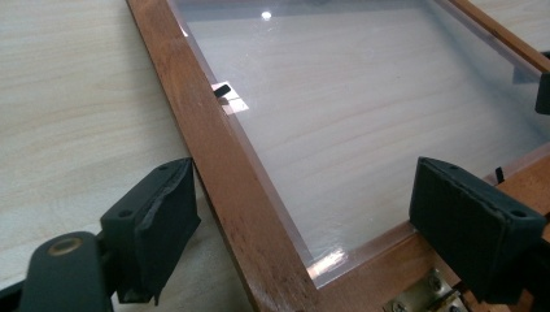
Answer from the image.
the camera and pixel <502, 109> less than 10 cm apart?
No

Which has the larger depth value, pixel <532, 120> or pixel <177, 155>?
pixel <532, 120>

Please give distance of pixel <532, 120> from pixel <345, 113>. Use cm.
18.1

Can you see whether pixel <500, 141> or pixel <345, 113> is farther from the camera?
pixel <500, 141>

